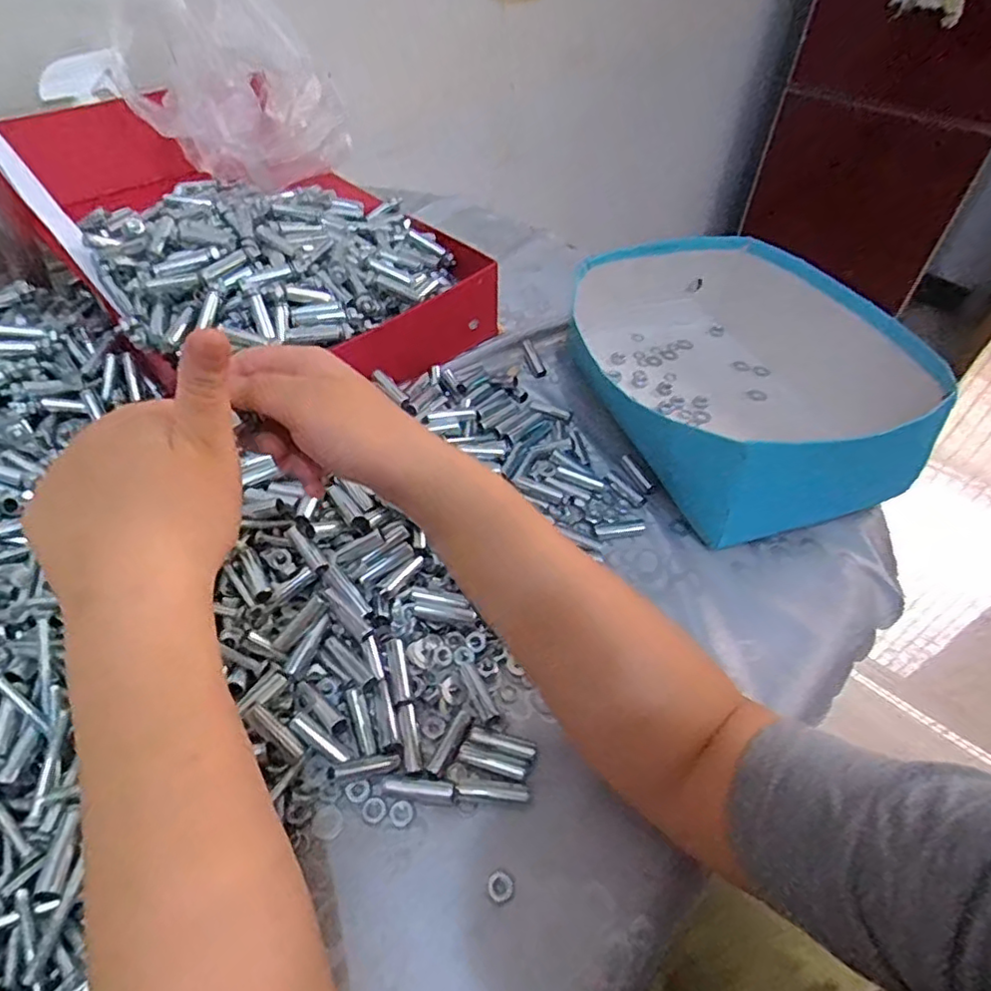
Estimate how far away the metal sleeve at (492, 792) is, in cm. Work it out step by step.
Edges: (454, 788), (529, 794)
True size ≈ 4.2 cm
Size in the image = √((529 - 454)² + (794 - 788)²) = 75 px
Focal length ≈ 610 px
Depth = focal length × true size / size in the image = 610 × 4.2 / 75 = 34.2 cm
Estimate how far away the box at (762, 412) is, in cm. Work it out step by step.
Edges: (587, 382), (957, 385)
True size ≈ 32.4 cm
Size in the image = √((957 - 587)² + (385 - 382)²) = 370 px
Depth = focal length × true size / size in the image = 610 × 32.4 / 370 = 53.4 cm
